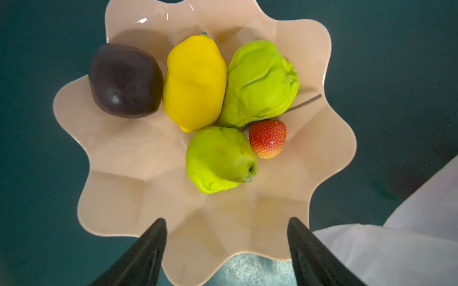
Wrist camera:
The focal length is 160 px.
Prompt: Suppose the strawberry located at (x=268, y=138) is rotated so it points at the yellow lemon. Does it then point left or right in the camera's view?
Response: Left.

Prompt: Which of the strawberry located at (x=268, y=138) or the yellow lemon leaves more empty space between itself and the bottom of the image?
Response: The yellow lemon.

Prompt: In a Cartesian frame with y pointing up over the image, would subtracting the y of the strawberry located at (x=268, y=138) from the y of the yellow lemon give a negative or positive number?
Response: Positive.

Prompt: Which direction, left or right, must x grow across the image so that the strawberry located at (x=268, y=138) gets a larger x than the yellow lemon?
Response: Right.

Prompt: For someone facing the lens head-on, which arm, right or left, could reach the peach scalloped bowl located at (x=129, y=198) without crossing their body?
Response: Right.

